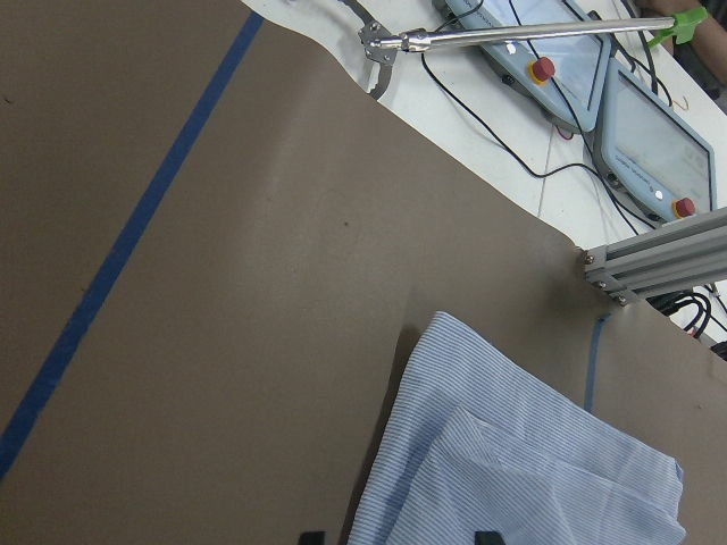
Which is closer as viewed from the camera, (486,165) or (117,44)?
(117,44)

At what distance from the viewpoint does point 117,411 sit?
10.58 inches

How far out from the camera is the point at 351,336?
35.7 centimetres

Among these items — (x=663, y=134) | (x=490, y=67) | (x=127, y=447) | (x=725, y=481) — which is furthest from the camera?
(x=663, y=134)

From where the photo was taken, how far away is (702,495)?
0.54 meters

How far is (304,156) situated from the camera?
0.37 meters

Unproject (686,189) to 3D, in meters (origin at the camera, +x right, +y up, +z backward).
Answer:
(0.526, 0.141, -0.859)

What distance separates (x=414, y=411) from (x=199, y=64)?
0.895 ft

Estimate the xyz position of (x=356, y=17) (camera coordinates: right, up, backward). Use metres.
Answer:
(-0.009, 0.286, -0.585)

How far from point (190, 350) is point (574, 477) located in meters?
0.33

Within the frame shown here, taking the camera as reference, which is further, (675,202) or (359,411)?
(675,202)

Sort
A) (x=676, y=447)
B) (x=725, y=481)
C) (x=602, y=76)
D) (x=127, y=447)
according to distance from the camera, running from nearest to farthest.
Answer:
(x=127, y=447) → (x=676, y=447) → (x=725, y=481) → (x=602, y=76)

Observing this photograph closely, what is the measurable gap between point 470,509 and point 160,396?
0.23 m

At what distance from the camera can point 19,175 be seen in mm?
272

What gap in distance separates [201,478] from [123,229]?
0.14m

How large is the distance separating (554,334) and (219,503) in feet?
1.05

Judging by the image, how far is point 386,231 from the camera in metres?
0.40

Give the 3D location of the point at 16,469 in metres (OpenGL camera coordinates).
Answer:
(-0.159, -0.089, -0.240)

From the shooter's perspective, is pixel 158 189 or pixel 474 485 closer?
pixel 158 189

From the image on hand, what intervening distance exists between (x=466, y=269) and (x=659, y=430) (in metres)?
0.28

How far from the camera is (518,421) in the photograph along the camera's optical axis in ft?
1.37

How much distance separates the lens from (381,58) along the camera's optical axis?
0.56 meters

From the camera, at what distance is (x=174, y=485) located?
274 mm
